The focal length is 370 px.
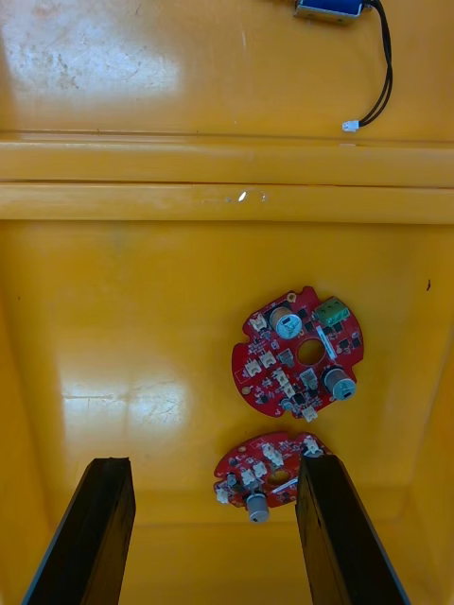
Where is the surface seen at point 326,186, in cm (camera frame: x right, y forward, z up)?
(4.5, 15.5, 4.5)

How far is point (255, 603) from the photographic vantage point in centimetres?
27.6

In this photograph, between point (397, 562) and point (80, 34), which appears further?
point (397, 562)

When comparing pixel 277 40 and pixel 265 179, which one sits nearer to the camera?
pixel 265 179

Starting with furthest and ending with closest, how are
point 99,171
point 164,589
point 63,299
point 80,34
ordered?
point 164,589 → point 63,299 → point 80,34 → point 99,171

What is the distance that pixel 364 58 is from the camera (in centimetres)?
19.2

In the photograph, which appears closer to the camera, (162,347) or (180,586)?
(162,347)

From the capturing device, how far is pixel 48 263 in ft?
0.743

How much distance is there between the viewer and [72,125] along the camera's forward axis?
20.0cm

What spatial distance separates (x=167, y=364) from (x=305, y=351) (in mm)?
94

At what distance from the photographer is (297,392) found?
25.4cm

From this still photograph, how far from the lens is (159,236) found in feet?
0.729

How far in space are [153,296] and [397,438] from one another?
21.8 cm

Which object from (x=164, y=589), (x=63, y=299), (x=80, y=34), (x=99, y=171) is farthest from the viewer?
(x=164, y=589)

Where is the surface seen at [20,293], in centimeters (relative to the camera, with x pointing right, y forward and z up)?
(-12.5, 23.3, 0.0)

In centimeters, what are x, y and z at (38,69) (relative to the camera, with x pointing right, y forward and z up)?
(-9.3, 19.0, 11.6)

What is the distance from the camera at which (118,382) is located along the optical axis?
0.259 metres

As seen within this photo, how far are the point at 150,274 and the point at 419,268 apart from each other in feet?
0.561

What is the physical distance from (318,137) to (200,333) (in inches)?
5.44

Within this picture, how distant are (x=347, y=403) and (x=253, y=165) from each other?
198 mm

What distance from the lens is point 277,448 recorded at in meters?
0.270

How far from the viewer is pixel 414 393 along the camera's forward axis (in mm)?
272

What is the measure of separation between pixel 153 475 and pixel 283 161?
257mm
